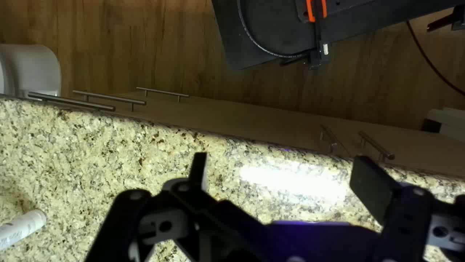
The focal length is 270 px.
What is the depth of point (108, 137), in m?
0.44
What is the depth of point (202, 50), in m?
1.23
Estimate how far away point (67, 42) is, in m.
1.37
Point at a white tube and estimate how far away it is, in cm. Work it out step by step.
Position in the image: (16, 229)
Endpoints: (14, 218), (25, 237)
Span in pixels = √((25 - 14)² + (237 - 218)²) = 22 px
Physical span ≈ 4.0 cm
Depth = focal length × physical span / span in pixels = 270 × 4.0 / 22 = 49.1 cm
